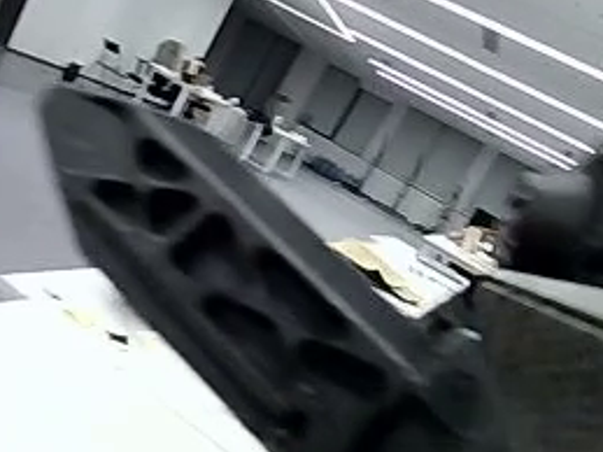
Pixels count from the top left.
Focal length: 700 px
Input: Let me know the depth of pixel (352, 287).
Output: Estimated at 4 inches.
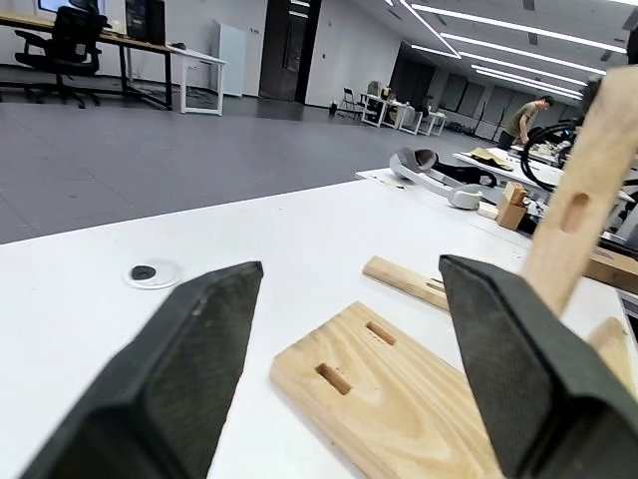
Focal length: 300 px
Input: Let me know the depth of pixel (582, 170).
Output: Estimated at 9 inches.
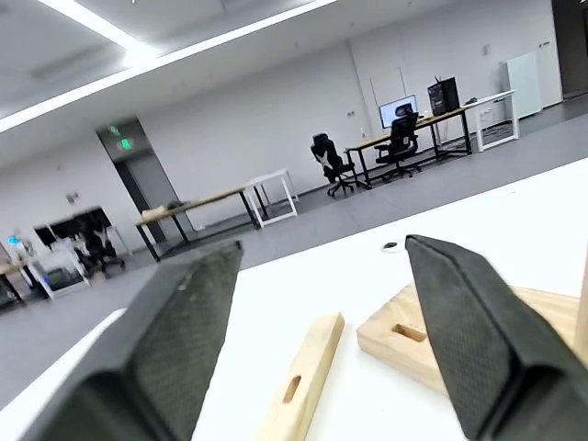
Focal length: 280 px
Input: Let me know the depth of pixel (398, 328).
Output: Estimated at 12 inches.
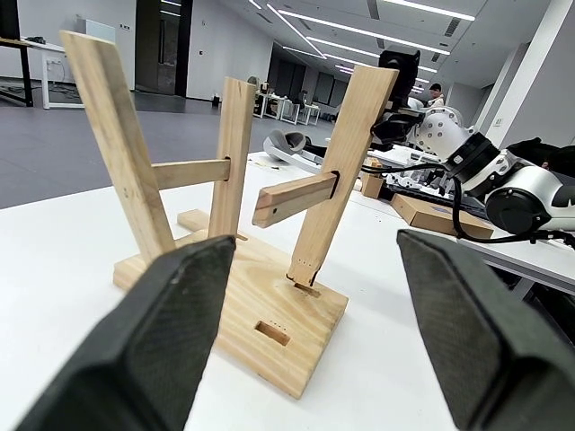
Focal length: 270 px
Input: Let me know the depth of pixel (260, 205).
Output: Estimated at 8 inches.
